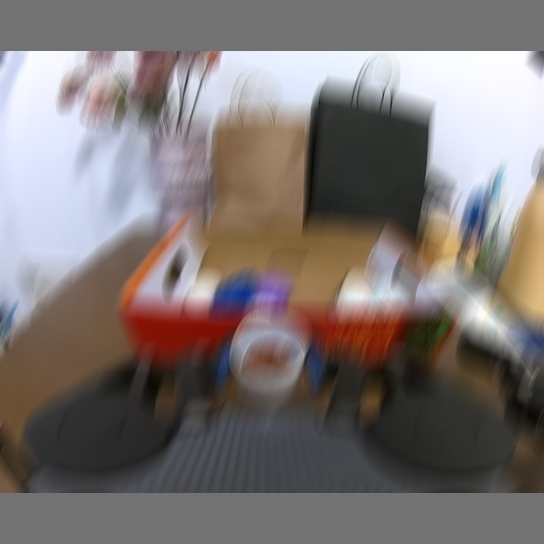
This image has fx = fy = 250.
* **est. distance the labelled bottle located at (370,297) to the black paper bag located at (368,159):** 0.34 m
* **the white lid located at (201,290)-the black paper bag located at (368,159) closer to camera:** The white lid
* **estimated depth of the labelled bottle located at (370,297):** 0.24 m
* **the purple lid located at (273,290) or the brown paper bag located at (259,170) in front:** The purple lid
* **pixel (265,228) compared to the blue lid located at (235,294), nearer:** The blue lid located at (235,294)
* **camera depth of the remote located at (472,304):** 0.14 m
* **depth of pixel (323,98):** 0.39 m
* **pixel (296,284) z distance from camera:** 0.36 m
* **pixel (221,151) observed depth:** 0.51 m
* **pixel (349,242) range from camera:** 0.40 m
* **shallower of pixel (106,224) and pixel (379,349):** Pixel (379,349)
